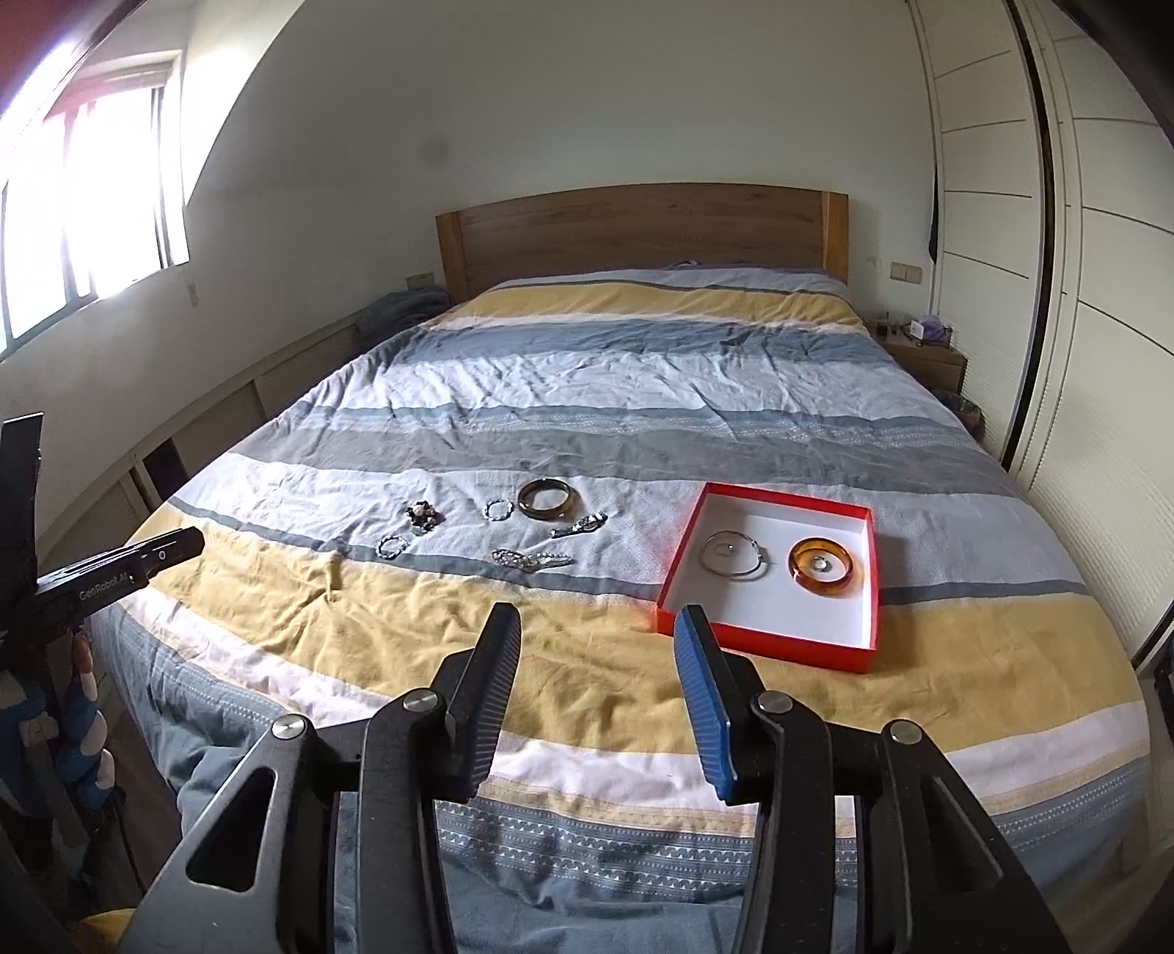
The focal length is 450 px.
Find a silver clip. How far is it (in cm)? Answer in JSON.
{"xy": [580, 525], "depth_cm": 55.0}
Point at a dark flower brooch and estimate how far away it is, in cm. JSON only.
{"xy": [420, 514], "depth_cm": 57.8}
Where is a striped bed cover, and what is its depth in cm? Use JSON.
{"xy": [588, 412], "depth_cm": 82.2}
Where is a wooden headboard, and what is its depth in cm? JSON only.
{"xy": [639, 235], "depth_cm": 168.0}
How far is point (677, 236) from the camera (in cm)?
165.1
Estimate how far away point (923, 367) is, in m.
1.415
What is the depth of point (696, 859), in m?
0.226
